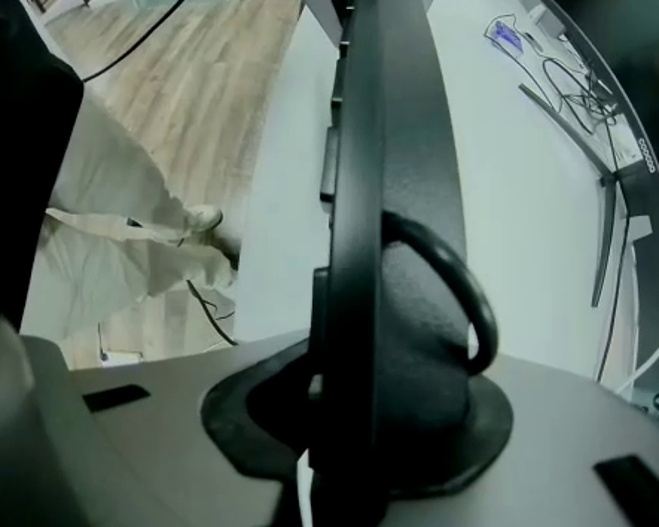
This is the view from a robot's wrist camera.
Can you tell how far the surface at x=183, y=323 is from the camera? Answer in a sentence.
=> Looking through the camera, the surface at x=183, y=323 is about 87.5cm away.
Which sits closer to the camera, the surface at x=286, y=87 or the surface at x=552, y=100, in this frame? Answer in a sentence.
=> Checking the surface at x=286, y=87 against the surface at x=552, y=100, the one with less depth is the surface at x=286, y=87.
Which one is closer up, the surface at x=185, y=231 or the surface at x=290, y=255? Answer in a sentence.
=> Of the surface at x=185, y=231 and the surface at x=290, y=255, the camera is closer to the surface at x=290, y=255.
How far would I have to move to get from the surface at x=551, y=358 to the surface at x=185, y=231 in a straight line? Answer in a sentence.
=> The direct distance between the surface at x=551, y=358 and the surface at x=185, y=231 works out to 98.3cm.
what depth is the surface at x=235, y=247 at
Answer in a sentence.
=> The surface at x=235, y=247 lies at roughly 90.5cm from the camera.
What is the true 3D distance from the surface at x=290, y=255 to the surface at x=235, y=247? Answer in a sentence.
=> Measured point to point, the surface at x=290, y=255 and the surface at x=235, y=247 are 83.3cm apart.
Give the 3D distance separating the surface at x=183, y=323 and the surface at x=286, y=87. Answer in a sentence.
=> A string stretched from the surface at x=183, y=323 to the surface at x=286, y=87 would measure 99.7cm.
